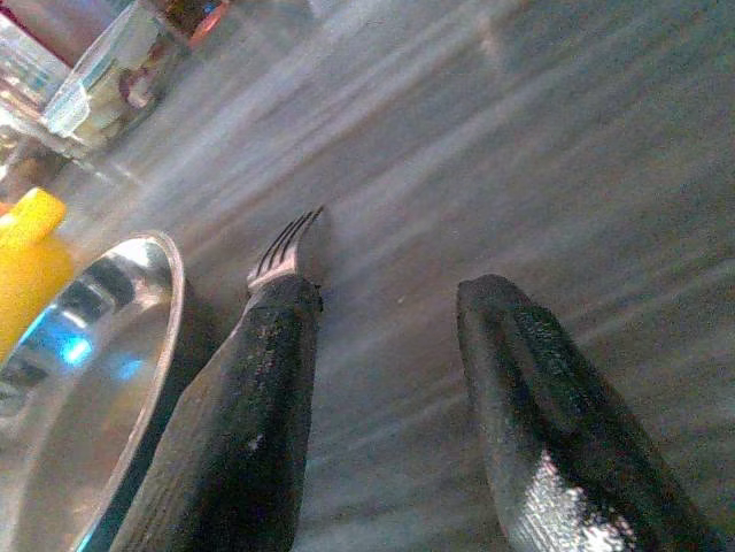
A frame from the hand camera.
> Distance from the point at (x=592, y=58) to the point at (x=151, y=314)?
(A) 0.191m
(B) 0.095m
(A)
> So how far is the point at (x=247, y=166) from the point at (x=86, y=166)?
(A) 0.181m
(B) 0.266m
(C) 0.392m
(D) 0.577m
(C)
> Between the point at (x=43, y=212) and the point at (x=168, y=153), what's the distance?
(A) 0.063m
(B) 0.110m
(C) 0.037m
(B)
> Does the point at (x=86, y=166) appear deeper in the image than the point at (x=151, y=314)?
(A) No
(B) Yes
(B)
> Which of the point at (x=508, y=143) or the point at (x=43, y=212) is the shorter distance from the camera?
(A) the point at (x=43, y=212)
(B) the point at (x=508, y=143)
(B)
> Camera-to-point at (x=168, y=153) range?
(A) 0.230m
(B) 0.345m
(B)
